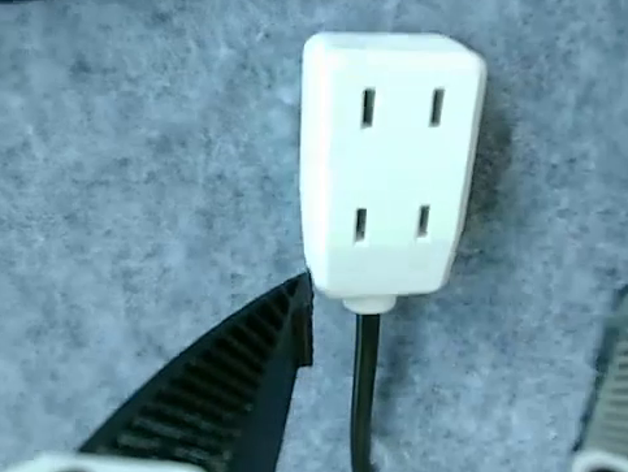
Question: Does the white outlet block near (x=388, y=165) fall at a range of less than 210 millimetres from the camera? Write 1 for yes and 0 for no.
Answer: 1

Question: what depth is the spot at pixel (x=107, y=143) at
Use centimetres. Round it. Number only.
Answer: 13

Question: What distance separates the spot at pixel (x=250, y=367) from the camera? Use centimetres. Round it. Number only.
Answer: 10

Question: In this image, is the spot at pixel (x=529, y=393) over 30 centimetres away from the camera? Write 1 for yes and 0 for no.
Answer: 0

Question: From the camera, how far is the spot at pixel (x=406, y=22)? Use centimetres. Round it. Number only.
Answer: 11

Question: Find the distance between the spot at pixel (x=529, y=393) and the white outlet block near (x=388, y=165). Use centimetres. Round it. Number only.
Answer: 8

